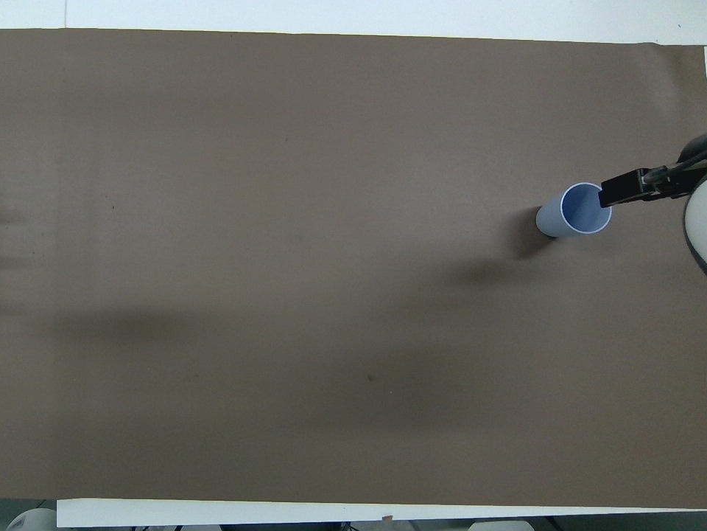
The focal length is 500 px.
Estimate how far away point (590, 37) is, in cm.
89.1
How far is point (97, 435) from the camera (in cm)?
82.3
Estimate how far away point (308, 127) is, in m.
0.877
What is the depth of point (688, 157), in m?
0.516
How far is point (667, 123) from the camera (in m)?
0.881
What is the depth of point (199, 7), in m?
0.891
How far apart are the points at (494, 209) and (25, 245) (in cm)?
80.2
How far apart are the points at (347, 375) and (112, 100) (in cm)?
62.4
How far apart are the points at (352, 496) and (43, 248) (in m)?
0.657
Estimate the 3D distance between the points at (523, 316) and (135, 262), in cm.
66.1
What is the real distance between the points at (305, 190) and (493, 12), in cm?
46.5
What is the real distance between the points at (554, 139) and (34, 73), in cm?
91.7
